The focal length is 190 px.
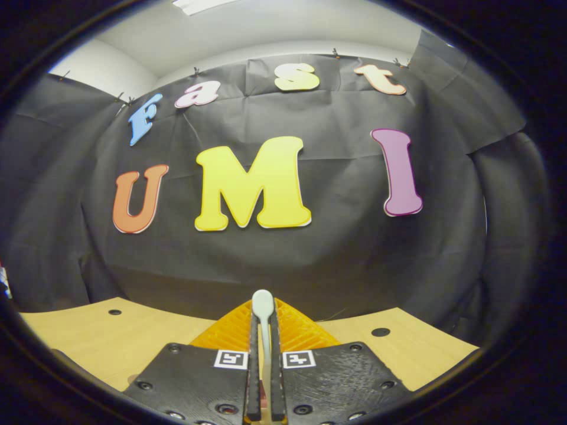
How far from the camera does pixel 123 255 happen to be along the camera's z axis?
49.7 cm

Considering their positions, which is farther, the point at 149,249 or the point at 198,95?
the point at 198,95

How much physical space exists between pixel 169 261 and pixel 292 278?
0.385m

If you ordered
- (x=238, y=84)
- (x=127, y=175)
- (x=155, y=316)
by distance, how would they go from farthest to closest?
(x=238, y=84) → (x=127, y=175) → (x=155, y=316)

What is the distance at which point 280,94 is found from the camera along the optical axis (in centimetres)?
61.4

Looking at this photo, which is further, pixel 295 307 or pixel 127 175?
pixel 127 175

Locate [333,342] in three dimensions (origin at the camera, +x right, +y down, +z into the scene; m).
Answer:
(0.028, 0.074, 0.072)

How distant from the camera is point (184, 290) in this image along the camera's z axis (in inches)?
19.08

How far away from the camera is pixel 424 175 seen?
1.575ft

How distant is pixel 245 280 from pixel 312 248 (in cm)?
20.9

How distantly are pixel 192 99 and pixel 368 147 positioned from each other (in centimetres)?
77.0

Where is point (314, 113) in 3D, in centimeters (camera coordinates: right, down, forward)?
(11.8, -39.7, 57.9)

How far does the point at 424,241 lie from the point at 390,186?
0.237 metres

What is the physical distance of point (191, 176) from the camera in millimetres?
567

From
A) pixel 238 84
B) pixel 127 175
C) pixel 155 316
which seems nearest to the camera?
pixel 155 316

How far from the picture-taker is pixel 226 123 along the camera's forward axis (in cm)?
59.7

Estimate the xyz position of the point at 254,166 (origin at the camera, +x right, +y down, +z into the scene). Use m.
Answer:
(-0.085, -0.157, 0.544)

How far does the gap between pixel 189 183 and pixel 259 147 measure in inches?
10.50

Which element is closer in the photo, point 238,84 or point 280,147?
point 280,147

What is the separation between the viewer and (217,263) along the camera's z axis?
49.7 centimetres

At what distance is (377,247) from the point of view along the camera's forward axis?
1.573 feet

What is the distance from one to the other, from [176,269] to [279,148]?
53.2 cm

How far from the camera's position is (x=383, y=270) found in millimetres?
480
